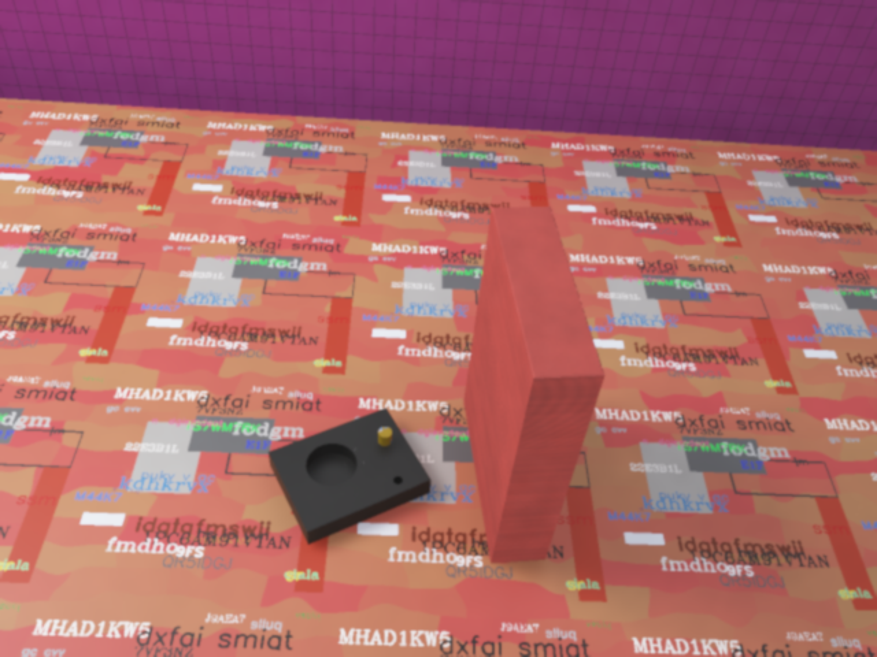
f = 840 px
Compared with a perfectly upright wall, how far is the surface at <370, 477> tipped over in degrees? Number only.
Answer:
90
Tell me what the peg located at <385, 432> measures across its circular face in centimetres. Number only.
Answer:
1.0
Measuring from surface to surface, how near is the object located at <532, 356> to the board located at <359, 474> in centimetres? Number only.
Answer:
3.4
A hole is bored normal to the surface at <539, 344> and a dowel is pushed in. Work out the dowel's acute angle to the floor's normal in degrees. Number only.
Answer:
0
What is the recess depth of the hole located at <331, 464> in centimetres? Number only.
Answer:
1.2
